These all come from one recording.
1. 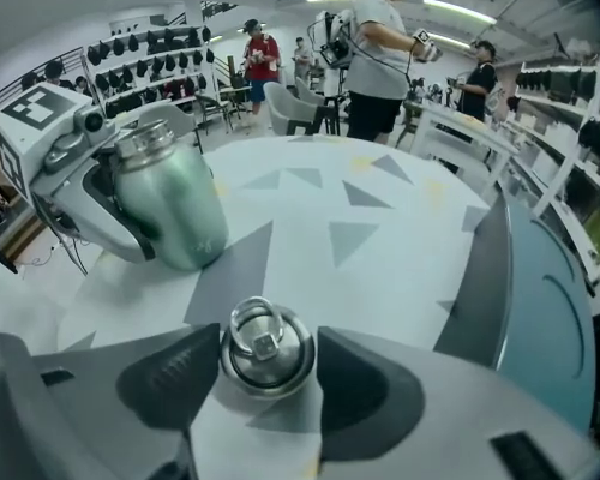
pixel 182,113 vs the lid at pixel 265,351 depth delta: 32.0 in.
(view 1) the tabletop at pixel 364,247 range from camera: 7.1 in.
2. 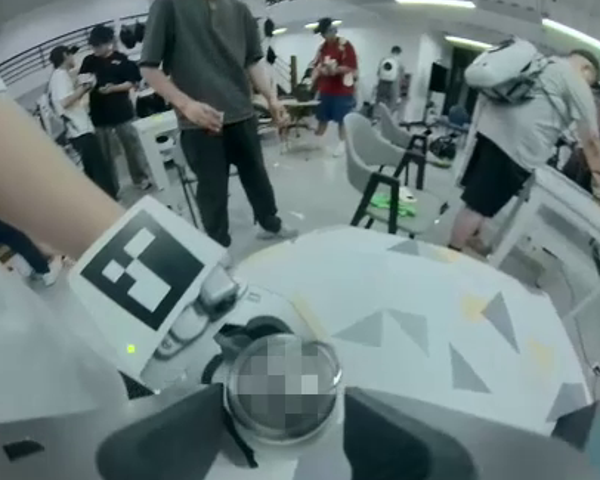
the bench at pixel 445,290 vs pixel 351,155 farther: Pixel 351,155.
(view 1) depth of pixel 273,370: 3.2 in.
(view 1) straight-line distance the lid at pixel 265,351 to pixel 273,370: 0.5 in.
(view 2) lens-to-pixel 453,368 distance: 8.0 in.
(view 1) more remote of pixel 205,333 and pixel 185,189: Pixel 185,189.
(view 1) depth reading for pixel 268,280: 5.9 in.
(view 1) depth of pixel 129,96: 52.6 in.
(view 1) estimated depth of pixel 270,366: 3.3 in.
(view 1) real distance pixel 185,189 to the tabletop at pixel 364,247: 6.6 in.
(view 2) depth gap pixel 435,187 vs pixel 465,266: 76.2 in.
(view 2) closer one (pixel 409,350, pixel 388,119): Pixel 409,350.
